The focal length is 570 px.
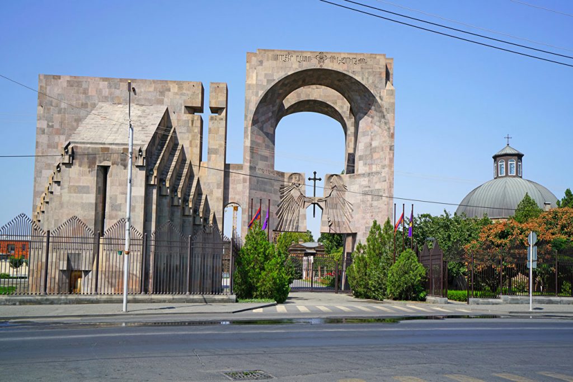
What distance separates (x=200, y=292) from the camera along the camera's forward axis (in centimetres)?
2670

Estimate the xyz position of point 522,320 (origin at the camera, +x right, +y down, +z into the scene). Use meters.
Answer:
(8.40, 4.58, 20.12)

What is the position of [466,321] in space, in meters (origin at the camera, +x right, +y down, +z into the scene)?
(5.88, 4.24, 18.44)

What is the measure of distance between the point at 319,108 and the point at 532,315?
2774 centimetres

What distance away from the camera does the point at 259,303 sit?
24.3m

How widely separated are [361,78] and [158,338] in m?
31.0

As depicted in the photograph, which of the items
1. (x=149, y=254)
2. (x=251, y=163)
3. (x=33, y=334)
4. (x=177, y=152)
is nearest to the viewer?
(x=33, y=334)

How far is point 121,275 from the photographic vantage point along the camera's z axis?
2533 cm

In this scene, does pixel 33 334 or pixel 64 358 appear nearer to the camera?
pixel 64 358

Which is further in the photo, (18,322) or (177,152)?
(177,152)

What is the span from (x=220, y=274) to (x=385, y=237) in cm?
1114

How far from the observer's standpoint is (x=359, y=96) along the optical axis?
4156 cm

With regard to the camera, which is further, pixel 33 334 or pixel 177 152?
pixel 177 152

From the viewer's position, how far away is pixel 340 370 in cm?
923

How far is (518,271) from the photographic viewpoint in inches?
1125

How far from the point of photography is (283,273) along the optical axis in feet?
88.3

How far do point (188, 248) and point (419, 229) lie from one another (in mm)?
30867

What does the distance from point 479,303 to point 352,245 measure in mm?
16287

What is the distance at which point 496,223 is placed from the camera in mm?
44031

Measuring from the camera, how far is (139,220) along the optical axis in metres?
26.7

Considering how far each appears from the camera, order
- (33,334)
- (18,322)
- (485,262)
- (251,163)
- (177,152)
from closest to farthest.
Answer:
(33,334)
(18,322)
(485,262)
(177,152)
(251,163)

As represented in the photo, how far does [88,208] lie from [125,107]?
30.9 feet

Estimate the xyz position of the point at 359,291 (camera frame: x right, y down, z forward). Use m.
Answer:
(4.29, 5.90, 33.25)
